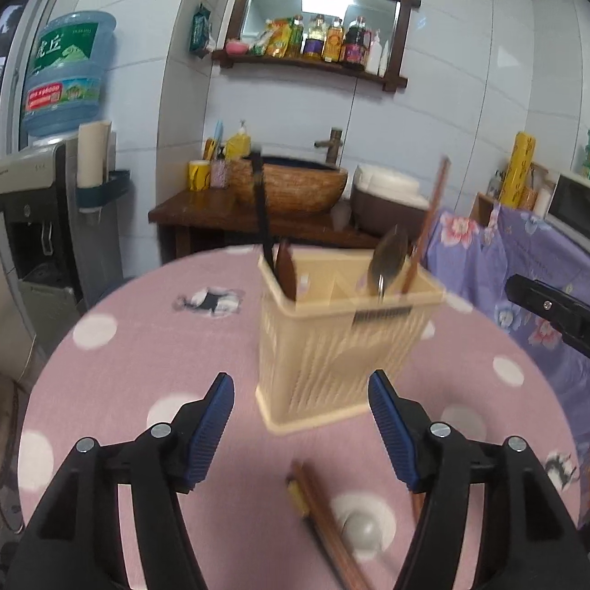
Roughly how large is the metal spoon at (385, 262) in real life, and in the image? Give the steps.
True size: about 5.7 cm
Edges: (372, 283), (406, 231)
Apparent size = sqrt((406 - 372)^2 + (283 - 231)^2) = 62 px
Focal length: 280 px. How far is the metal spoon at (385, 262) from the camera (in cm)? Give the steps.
Distance from the camera = focal length * true size / apparent size = 280 * 5.7 / 62 = 25.7 cm
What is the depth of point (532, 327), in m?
0.672
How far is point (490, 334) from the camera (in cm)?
45.2
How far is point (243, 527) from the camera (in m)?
0.168
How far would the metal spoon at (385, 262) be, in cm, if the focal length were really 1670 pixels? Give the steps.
Distance from the camera = focal length * true size / apparent size = 1670 * 5.7 / 62 = 153.5 cm
